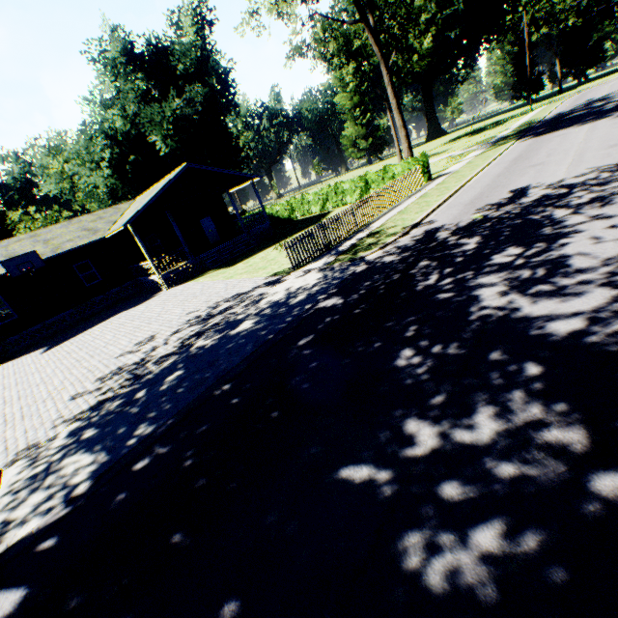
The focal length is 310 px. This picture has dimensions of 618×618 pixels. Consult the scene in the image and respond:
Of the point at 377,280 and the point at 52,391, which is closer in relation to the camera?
the point at 377,280

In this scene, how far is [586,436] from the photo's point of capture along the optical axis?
3.21 meters

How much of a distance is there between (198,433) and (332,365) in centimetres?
273

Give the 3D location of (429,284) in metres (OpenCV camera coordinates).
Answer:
(2.94, -0.60, 7.55)

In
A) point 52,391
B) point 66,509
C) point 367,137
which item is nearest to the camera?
point 66,509

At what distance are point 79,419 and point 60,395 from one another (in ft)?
9.76

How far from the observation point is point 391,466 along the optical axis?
3.68 m

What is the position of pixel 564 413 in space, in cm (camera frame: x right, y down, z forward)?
(290, 119, 351)

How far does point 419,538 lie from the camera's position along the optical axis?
116 inches

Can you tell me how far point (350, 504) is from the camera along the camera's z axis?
3455 mm

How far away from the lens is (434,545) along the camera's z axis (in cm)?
285

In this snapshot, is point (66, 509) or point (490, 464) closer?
point (490, 464)

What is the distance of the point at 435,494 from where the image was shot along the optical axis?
3.23 metres

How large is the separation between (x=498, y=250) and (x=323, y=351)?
208 inches

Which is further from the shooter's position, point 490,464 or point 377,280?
point 377,280

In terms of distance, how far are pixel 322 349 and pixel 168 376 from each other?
14.2ft

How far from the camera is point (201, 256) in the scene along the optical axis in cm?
2156

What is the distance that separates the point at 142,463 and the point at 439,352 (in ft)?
17.9

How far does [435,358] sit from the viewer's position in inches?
201

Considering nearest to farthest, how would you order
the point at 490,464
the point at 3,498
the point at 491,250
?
1. the point at 490,464
2. the point at 3,498
3. the point at 491,250

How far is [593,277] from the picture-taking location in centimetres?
553

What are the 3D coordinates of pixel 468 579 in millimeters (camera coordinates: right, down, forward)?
(1321, 2239, 2555)

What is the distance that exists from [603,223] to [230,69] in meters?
36.3
